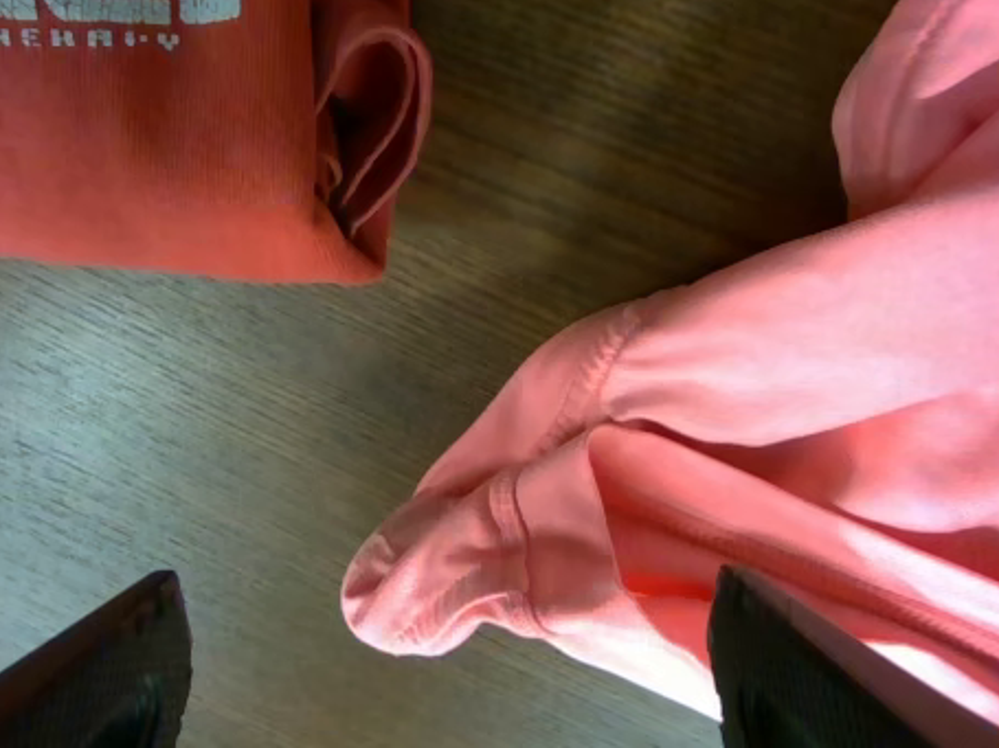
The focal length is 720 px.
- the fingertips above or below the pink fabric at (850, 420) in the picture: below
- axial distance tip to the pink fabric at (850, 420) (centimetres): 4.1
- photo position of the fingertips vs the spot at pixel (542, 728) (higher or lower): higher
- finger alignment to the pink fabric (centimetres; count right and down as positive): 7.4, -0.4
